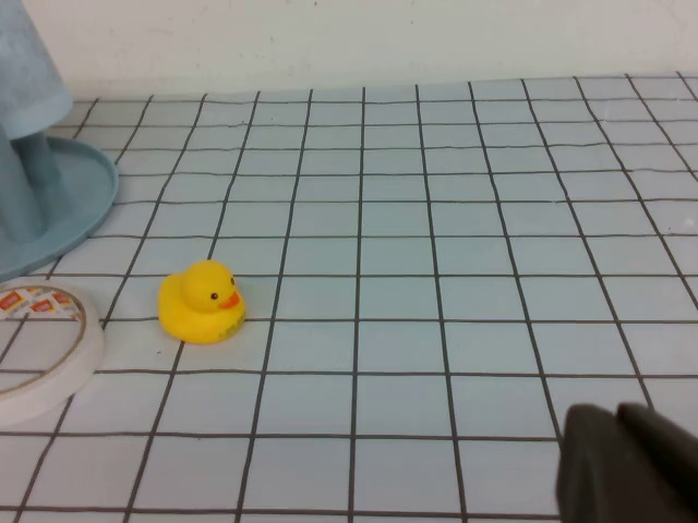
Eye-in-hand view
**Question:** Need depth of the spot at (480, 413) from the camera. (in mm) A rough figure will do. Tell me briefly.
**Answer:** About 340 mm.

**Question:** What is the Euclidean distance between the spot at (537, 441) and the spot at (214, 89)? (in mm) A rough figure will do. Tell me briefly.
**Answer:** About 446 mm, straight-line.

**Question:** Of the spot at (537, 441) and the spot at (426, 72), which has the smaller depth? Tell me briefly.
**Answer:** The spot at (537, 441) is in front.

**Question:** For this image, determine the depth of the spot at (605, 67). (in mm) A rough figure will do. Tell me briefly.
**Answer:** 622 mm, roughly.

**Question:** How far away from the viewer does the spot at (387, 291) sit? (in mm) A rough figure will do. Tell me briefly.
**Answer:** The camera is 411 mm from the spot at (387, 291).

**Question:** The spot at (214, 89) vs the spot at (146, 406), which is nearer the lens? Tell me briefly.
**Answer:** It's the spot at (146, 406).

